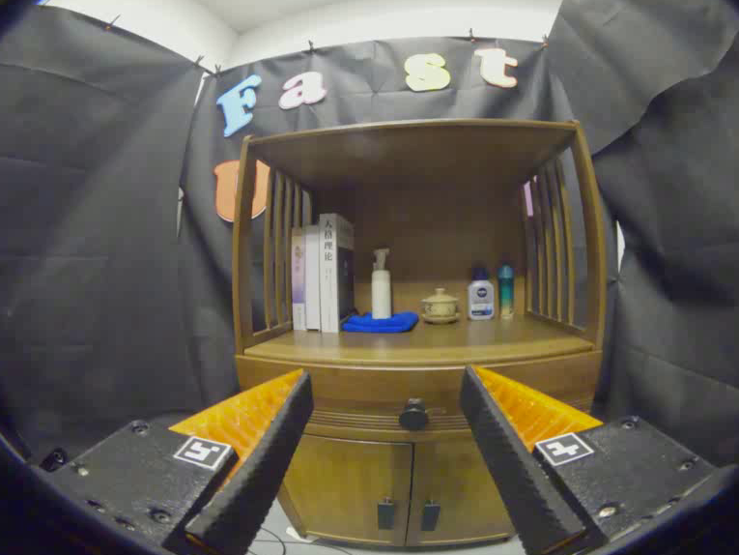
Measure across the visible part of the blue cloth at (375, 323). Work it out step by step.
Actual size ≈ 15.2 cm
Edge pixels: (342, 325), (416, 321)
Apparent size = √((416 − 342)² + (325 − 321)²) = 74 px
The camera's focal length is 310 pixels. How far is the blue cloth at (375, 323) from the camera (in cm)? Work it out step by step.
Depth = focal length × actual size / apparent size = 310 × 15.2 / 74 = 63.7 cm
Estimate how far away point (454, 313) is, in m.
0.671
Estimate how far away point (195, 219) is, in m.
1.125
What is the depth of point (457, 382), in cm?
36.9
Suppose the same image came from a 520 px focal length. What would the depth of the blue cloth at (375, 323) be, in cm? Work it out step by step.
Depth = focal length × actual size / apparent size = 520 × 15.2 / 74 = 106.8 cm
